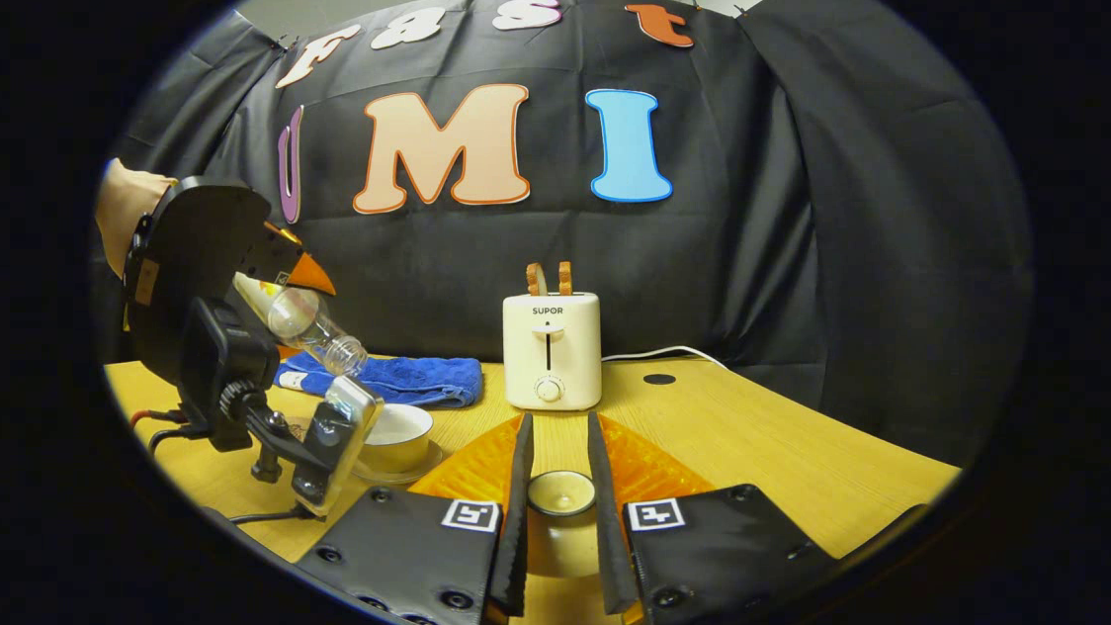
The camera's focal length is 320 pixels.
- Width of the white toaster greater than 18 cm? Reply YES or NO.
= NO
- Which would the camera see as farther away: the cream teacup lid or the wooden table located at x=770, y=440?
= wooden table
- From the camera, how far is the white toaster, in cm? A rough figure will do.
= 39
